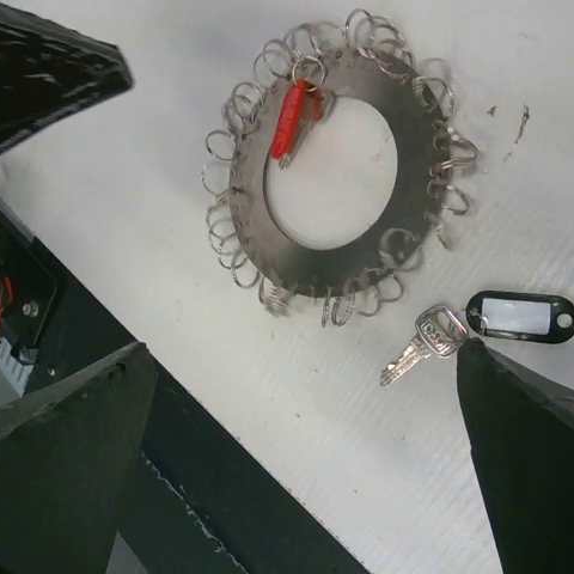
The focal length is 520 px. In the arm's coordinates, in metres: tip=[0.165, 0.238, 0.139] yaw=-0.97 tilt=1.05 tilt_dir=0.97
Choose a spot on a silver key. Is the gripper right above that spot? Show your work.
Silver key: pixel (435, 341)
Spot straight below the gripper: (439, 341)
Gap right in the picture: about -0.001 m
Gap up in the picture: about 0.000 m
Picture right, in the arm's axes = (cos(yaw), sin(yaw)) = (cos(-0.97), sin(-0.97)) = (0.565, -0.825)
Picture up, in the arm's axes = (-sin(yaw), cos(yaw)) = (0.825, 0.565)
Move = gap right * picture right + gap up * picture up = -0.001 * (0.565, -0.825) + 0.000 * (0.825, 0.565) = (-0.001, 0.001) m
Target = tip + move = (0.165, 0.238) + (-0.001, 0.001) = (0.164, 0.239) m
Distance to move = sqrt((-0.001)^2 + 0.001^2) = 0.001 m
Lined up (within 0.02 m)? 0.001 < 0.02, so yes
